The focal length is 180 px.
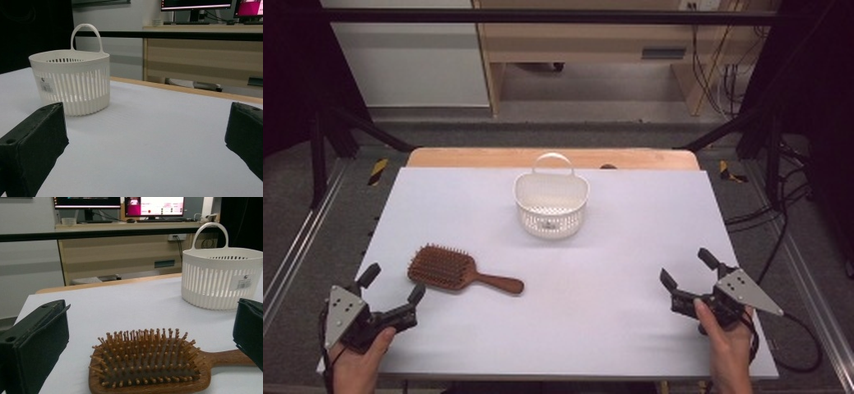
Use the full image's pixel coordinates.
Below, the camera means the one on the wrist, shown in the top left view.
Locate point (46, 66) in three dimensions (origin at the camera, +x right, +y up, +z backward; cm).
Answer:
(-13.8, 5.3, -28.7)

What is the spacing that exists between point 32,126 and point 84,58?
13.50 inches

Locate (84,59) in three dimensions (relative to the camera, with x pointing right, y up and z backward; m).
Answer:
(-0.102, 0.086, -0.391)

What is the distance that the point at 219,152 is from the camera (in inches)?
9.18

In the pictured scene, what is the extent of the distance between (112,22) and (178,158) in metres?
1.542

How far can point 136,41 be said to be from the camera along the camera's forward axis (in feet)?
4.974

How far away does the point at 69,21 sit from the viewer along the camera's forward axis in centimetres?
151.9

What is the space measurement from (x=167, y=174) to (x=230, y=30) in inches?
50.94

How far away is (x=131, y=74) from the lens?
1.657m

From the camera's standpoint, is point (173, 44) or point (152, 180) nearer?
point (152, 180)

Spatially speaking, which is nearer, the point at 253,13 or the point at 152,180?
the point at 152,180

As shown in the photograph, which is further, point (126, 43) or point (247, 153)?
point (126, 43)

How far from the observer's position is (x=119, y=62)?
1673 millimetres

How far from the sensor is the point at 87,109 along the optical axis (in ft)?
1.069

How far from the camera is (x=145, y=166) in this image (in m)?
0.211

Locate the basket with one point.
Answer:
(72, 84)

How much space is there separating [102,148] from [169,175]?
9.7cm

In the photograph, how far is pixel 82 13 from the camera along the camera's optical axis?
1653 millimetres
